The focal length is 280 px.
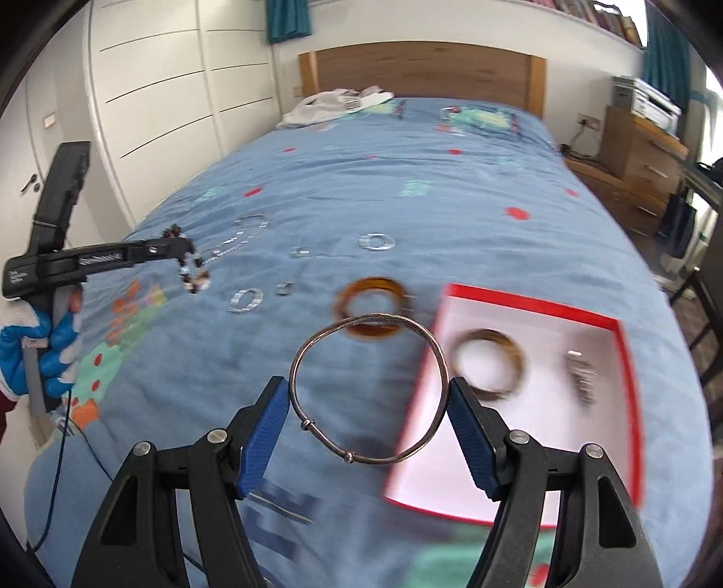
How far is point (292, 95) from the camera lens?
158.4 cm

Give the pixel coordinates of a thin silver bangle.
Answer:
(368, 389)

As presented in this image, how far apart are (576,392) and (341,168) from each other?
63.4cm

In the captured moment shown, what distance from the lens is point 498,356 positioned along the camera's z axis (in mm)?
247

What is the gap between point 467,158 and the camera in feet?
2.155

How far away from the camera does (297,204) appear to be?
48.0 centimetres

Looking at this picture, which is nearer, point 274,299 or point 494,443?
point 494,443

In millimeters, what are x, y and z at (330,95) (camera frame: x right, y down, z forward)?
(-206, -1169, 1196)

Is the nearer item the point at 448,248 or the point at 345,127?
the point at 448,248

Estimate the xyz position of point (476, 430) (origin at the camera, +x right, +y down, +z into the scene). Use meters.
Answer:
(0.035, 0.039, 0.079)

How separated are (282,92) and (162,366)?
2.187 m

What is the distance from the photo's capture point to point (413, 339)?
0.866 feet

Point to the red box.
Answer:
[626,362]

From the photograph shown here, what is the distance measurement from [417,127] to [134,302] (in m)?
1.122

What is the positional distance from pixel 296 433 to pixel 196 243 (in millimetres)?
411

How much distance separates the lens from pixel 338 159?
25.49 inches

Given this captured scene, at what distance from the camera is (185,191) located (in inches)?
28.00

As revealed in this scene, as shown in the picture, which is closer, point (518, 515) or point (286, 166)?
point (518, 515)

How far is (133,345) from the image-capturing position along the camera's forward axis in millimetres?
292

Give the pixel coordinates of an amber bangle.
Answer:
[490,364]
